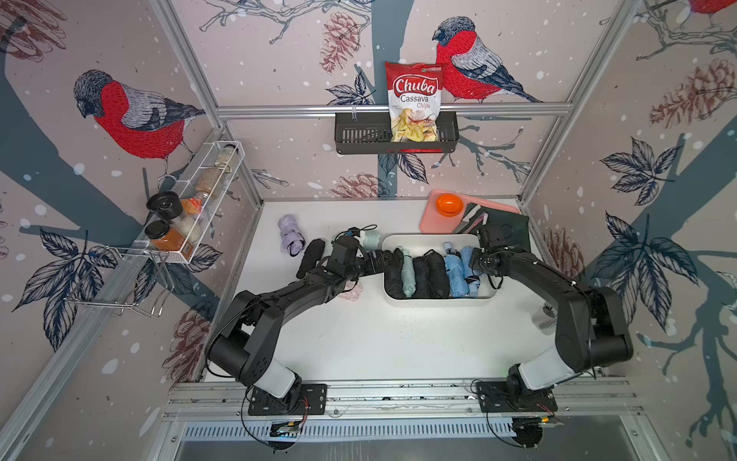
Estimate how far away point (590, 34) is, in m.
0.797
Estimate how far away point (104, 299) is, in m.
0.547
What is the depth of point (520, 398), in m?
0.682
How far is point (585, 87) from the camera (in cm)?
87.1
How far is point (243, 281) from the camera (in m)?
0.992
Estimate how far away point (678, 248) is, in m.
0.637
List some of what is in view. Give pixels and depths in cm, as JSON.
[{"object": "black umbrella in box", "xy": [392, 274], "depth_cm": 92.6}, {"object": "black folded umbrella", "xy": [424, 279], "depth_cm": 92.4}, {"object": "white wire spice rack", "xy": [178, 223], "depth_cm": 65.7}, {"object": "red cassava chips bag", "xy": [415, 89], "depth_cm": 82.7}, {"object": "orange spice jar", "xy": [162, 237], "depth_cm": 60.4}, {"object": "glass spice jars row", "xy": [208, 182], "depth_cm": 77.9}]
